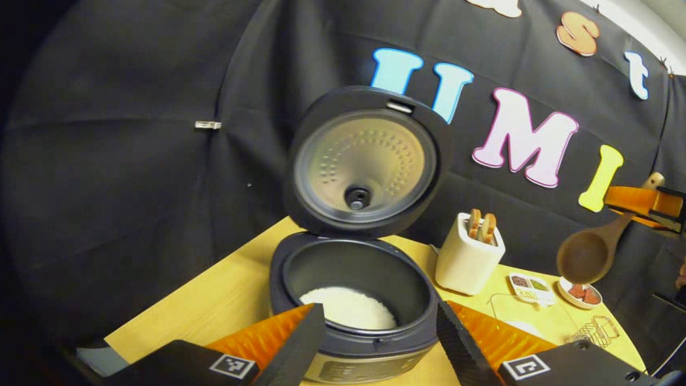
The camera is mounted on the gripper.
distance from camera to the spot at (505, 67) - 24.7in
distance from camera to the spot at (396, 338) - 9.4in
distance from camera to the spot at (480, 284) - 20.7in
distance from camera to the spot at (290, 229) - 28.0in
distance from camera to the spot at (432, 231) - 32.3in
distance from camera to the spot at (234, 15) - 25.1in
